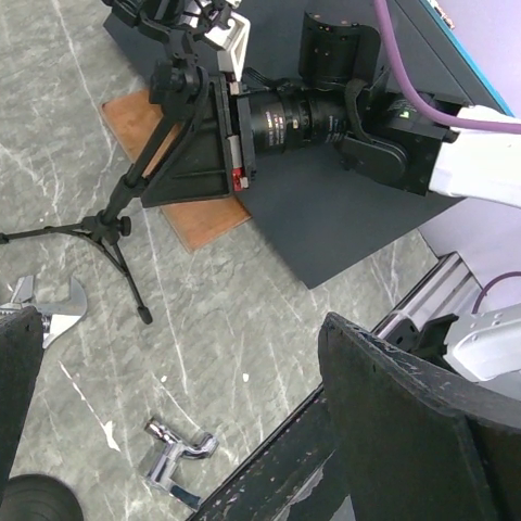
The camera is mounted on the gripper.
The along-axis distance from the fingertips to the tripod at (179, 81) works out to 0.207 m.
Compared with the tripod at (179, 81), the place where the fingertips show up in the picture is lower.
